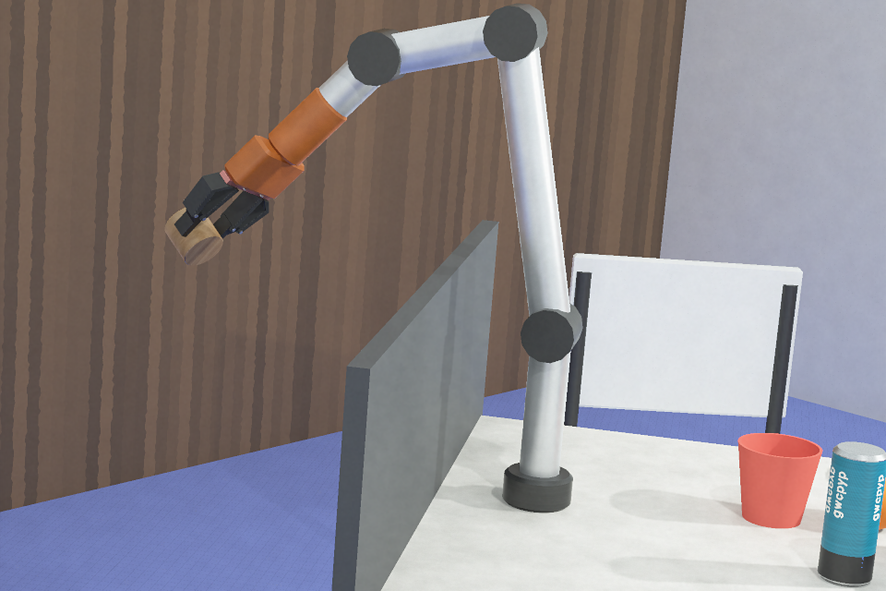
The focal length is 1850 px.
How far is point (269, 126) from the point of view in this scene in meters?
4.639

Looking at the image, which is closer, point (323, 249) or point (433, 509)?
point (433, 509)

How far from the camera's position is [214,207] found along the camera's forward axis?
1.959m

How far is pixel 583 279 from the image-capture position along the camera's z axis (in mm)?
3331

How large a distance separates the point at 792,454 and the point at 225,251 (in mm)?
2786

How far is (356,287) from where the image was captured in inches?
196.98

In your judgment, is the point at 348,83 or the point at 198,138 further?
the point at 198,138

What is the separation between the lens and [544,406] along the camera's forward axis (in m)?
1.931

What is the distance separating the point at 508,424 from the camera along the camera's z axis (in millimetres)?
2257

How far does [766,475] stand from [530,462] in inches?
9.74

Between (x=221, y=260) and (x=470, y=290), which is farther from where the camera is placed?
(x=221, y=260)

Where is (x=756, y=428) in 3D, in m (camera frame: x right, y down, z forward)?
(0.919, 0.391, 5.414)

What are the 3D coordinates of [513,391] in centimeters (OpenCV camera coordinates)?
(21.5, 29.1, 561.8)

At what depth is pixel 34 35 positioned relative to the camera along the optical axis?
405.6cm

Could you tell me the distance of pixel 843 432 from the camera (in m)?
5.447

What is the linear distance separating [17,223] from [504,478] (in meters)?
2.412

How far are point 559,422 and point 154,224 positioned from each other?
2.629 m
